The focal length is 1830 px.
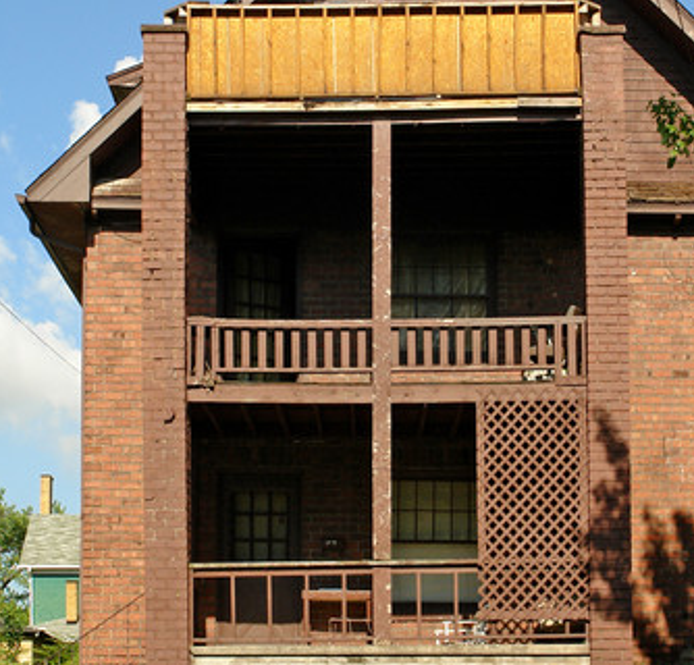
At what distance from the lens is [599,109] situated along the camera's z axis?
2050 cm

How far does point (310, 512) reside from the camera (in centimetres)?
2306

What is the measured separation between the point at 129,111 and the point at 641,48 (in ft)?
21.0

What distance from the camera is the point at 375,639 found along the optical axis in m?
19.8

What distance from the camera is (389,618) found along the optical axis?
19925 mm

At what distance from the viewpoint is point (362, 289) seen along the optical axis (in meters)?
23.2

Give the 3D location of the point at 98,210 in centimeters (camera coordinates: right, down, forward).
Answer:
(-296, -145, 2206)

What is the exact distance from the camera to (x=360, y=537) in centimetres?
2295

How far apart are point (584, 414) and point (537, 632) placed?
2.47 meters

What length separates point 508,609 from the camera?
20073 millimetres

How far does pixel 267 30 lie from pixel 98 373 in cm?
453

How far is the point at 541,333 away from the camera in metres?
20.6

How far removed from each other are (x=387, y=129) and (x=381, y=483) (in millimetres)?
3954

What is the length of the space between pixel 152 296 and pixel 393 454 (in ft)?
15.1

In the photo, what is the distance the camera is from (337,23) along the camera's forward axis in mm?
20746

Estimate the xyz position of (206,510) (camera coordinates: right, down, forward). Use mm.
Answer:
(-1728, 2195, 22950)

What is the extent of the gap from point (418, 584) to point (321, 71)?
5819 millimetres

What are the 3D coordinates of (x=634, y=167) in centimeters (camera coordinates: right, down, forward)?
(358, -205, 2258)
